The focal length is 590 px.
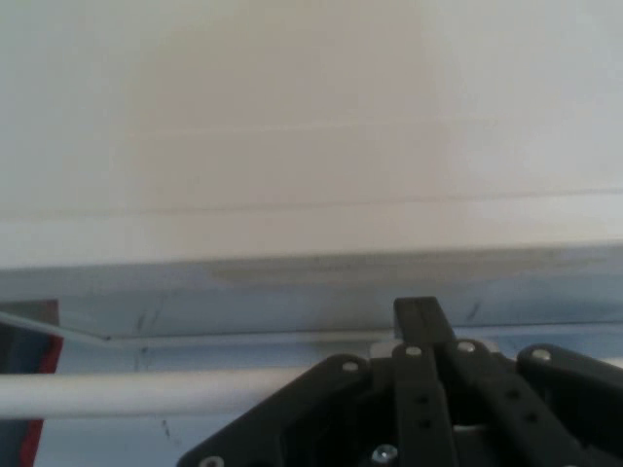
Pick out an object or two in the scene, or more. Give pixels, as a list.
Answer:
- handle (147, 393)

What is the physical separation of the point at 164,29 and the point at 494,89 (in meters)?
0.147

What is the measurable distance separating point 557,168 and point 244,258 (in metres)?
0.126

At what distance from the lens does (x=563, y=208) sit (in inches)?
8.87

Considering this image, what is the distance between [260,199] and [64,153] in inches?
3.37

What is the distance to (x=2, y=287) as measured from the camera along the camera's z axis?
0.247 meters

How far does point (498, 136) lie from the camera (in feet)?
0.781

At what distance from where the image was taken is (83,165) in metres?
0.243

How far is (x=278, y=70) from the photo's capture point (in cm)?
25.6

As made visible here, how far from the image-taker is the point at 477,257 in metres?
0.227

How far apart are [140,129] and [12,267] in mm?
74

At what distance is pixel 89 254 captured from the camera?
0.744 ft

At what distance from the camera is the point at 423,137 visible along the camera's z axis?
24.0cm

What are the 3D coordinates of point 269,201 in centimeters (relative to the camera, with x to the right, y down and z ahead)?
(-1.7, -1.2, 23.2)

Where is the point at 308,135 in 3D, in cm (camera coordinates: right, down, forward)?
(-0.2, -4.0, 24.3)
